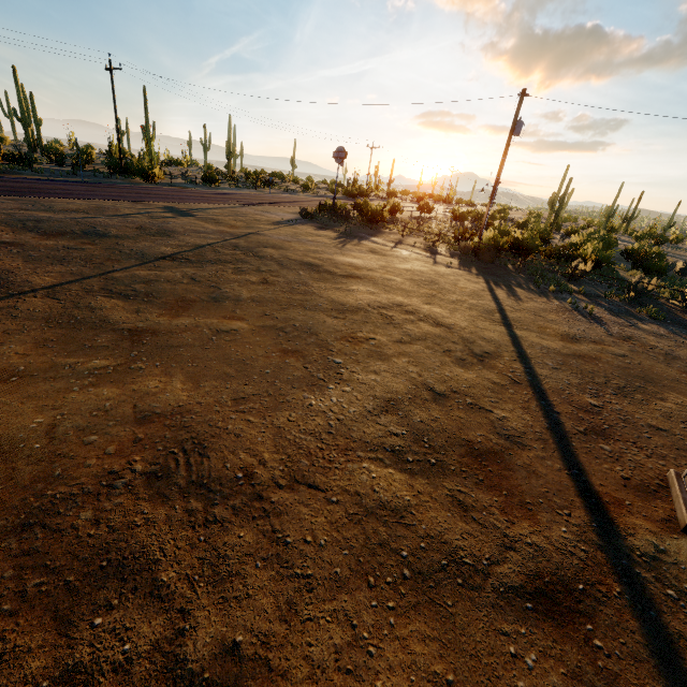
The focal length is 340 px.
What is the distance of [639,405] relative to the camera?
6.80 meters

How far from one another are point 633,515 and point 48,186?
2677 centimetres

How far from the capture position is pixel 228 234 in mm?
14984

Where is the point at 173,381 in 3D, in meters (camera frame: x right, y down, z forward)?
(-2.63, 0.59, 5.31)

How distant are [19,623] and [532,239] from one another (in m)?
25.1

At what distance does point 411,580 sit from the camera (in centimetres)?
311

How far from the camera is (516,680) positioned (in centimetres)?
255

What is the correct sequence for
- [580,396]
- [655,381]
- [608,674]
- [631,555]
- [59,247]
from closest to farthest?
[608,674]
[631,555]
[580,396]
[655,381]
[59,247]

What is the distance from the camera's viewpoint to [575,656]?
2756 mm

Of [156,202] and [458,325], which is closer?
[458,325]

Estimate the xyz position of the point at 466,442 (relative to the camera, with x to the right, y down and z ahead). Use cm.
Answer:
(178, 144, 498)

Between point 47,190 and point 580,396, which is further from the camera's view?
point 47,190

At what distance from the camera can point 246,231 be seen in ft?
52.7

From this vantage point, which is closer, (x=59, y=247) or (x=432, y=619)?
(x=432, y=619)

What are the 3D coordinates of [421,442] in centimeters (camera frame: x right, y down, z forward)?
(109, 140, 483)

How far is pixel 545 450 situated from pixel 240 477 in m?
4.34

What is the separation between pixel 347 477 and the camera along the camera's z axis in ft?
13.4

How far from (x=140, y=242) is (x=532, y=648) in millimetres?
14065

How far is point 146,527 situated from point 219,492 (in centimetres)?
70

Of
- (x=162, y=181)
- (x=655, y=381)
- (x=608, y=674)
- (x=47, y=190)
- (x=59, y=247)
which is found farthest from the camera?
(x=162, y=181)

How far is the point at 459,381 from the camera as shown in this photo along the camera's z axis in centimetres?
657

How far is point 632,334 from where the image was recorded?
1105 centimetres

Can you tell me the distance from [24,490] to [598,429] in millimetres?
7820
